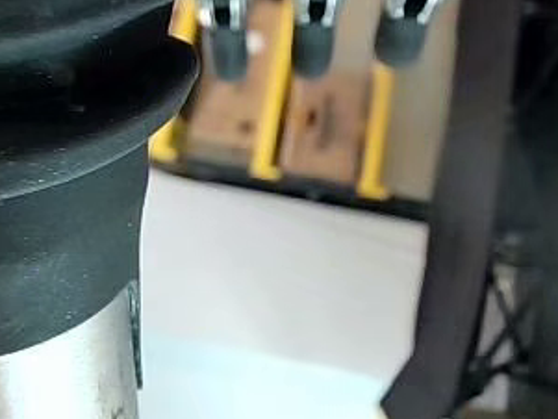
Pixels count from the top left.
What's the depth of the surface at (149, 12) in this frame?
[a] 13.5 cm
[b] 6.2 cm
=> [b]
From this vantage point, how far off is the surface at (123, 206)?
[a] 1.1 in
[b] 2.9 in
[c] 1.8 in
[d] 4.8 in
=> [b]
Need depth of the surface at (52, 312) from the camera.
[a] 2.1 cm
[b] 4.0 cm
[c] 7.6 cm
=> [c]
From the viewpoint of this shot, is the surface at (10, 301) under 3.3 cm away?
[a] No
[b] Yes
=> [a]
